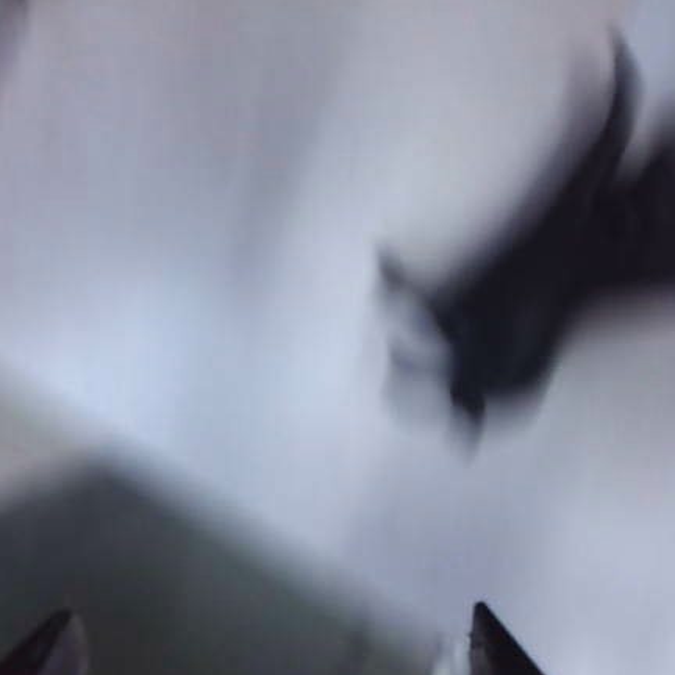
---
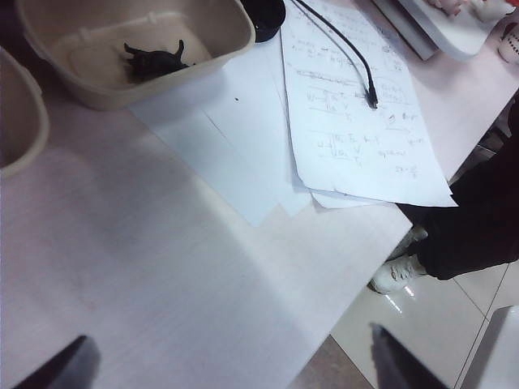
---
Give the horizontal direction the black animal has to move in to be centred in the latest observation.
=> right
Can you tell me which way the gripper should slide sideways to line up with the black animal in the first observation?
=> right
